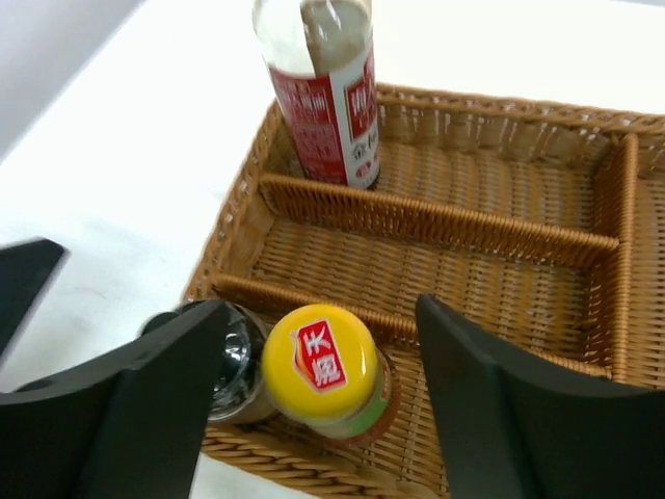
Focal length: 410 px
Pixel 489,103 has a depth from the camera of thirty-two centimetres.
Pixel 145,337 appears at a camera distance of ten centimetres.
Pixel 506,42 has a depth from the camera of forty-two centimetres.
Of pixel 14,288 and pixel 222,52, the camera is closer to pixel 14,288.
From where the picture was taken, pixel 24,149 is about forty-six centimetres away.
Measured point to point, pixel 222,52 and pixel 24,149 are twenty-five centimetres apart.
